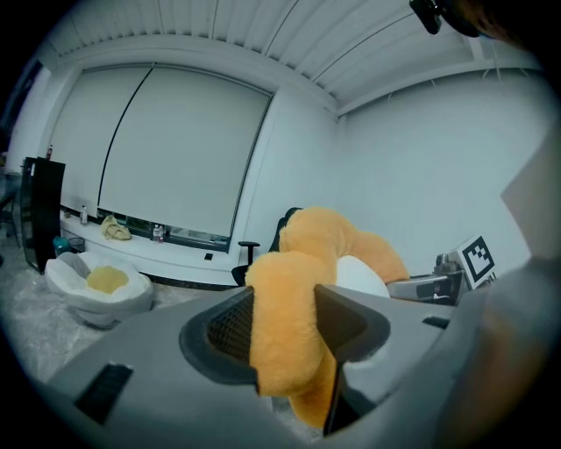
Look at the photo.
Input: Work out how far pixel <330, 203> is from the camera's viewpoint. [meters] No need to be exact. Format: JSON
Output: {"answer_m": 1.63}
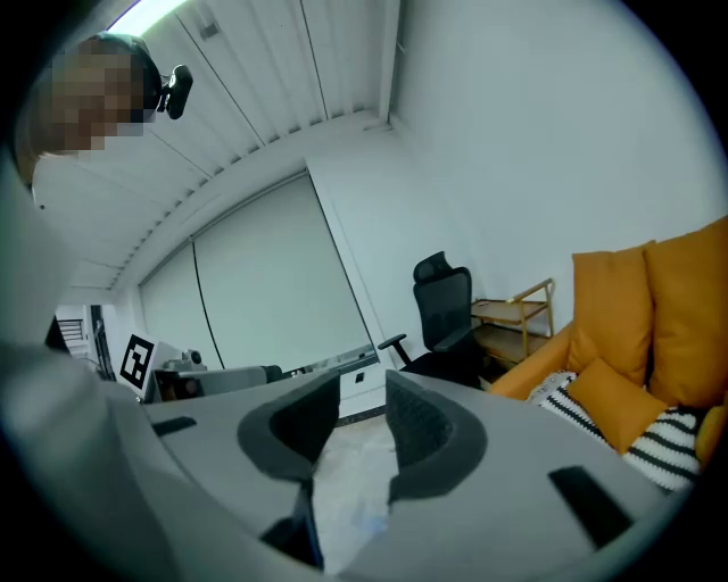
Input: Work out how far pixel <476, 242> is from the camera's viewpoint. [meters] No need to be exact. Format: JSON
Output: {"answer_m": 1.19}
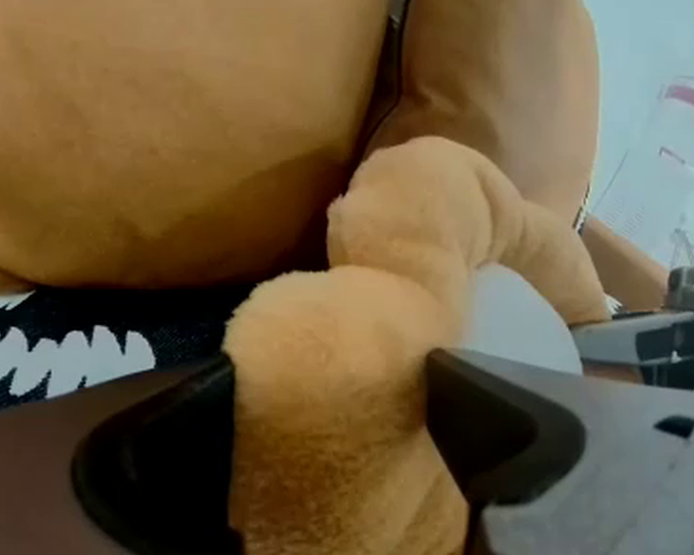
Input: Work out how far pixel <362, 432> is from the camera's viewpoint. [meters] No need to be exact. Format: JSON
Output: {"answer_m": 0.11}
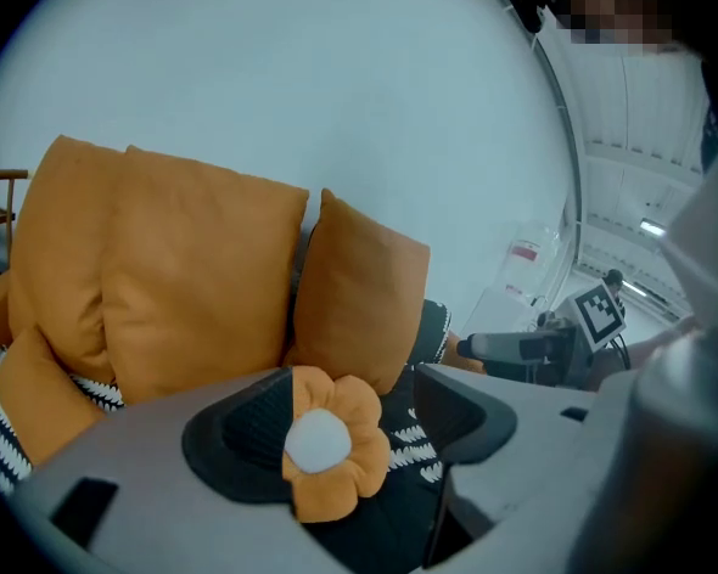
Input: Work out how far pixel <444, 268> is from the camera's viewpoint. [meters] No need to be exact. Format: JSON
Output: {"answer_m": 0.75}
